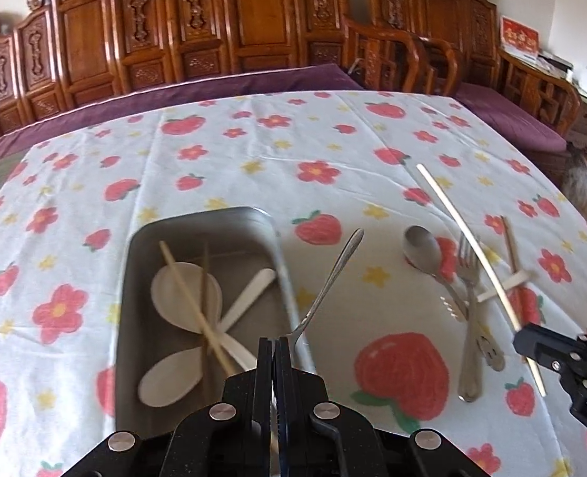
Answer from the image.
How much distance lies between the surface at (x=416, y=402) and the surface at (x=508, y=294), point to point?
Around 0.162 meters.
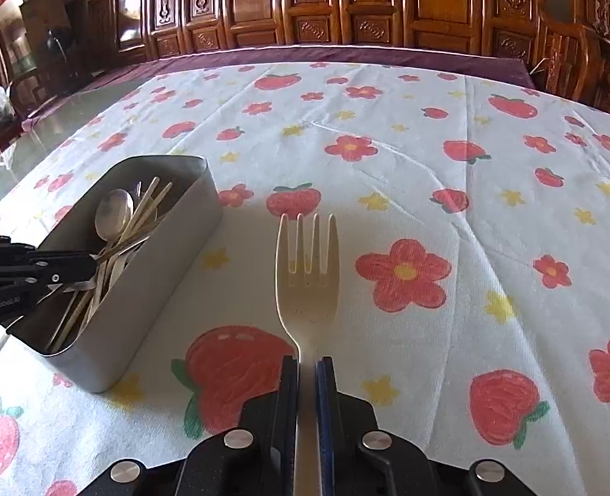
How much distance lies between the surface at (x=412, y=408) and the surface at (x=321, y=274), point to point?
Around 0.104 meters.
